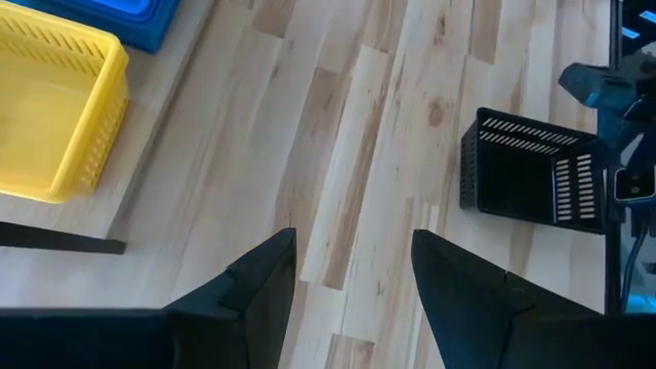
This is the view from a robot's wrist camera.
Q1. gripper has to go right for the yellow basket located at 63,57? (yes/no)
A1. No.

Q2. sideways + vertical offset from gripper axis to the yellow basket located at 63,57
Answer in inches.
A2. It's 8.2in left and 2.5in up in the gripper's frame.

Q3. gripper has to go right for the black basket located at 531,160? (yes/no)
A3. Yes.

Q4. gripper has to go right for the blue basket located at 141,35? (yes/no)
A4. No.

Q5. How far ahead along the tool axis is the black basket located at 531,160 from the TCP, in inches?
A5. Approximately 12.2in.

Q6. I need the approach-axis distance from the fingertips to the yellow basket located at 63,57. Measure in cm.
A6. Still 16.3cm.

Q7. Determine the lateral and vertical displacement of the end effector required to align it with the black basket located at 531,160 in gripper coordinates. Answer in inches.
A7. The in-plane displacement from the gripper axis to the black basket located at 531,160 amounts to 9.6in right and 2.2in down.

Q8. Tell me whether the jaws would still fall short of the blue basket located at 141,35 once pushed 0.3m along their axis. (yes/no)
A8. No.

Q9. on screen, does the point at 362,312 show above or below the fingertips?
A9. In the camera image, the point at 362,312 is below the fingertips.

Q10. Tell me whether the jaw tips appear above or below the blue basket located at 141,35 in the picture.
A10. In the picture, the jaw tips are below the blue basket located at 141,35.

